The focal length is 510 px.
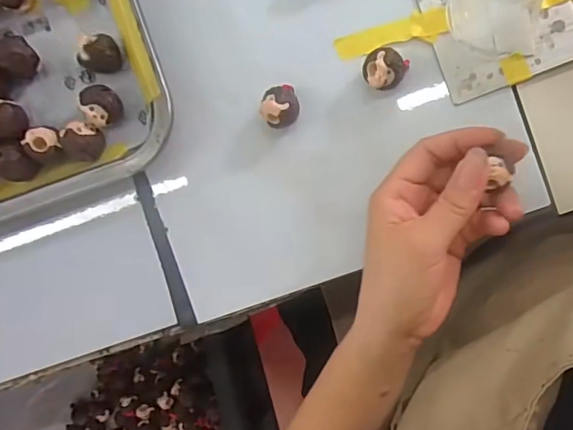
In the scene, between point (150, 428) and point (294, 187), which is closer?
point (294, 187)

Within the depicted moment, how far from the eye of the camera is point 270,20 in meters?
0.350

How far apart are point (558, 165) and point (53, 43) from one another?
0.347m

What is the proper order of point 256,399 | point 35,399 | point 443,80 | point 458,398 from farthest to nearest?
point 35,399 → point 256,399 → point 443,80 → point 458,398

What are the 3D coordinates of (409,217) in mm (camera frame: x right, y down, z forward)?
(70, 2, 279)

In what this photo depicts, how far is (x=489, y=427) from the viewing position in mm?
229

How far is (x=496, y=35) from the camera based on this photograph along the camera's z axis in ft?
1.016

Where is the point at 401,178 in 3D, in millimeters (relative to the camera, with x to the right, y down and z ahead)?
(67, -21, 283)

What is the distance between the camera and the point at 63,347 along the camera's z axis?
1.447 feet

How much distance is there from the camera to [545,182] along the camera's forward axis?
0.308 m

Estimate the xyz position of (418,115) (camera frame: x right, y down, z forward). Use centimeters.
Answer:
(8.7, -6.5, 32.6)

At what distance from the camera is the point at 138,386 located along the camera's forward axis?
0.668m

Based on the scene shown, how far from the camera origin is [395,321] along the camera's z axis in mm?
268

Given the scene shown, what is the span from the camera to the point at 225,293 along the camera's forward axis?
36.1 cm

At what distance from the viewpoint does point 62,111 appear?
15.07 inches

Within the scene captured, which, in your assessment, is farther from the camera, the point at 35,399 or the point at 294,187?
the point at 35,399

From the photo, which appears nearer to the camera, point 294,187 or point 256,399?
point 294,187

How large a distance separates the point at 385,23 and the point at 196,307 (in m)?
0.229

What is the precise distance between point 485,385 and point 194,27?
0.931 ft

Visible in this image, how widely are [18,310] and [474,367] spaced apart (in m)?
0.343

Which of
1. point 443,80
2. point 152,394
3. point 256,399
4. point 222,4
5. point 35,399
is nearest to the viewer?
point 443,80

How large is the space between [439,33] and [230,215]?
183 millimetres

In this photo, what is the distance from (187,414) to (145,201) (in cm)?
36.5
